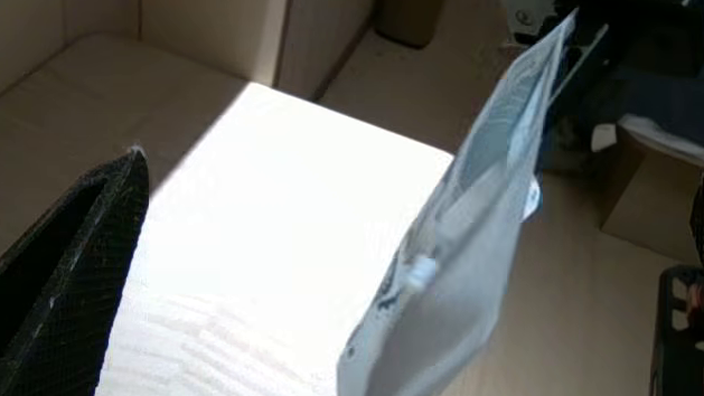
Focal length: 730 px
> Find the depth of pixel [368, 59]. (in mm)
2150 millimeters
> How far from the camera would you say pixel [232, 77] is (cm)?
61.7 centimeters
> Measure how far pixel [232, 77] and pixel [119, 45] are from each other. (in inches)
3.9 inches
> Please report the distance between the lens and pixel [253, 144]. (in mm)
557 millimeters
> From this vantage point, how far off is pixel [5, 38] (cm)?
52.6 centimeters
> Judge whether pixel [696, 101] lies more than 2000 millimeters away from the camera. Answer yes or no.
no
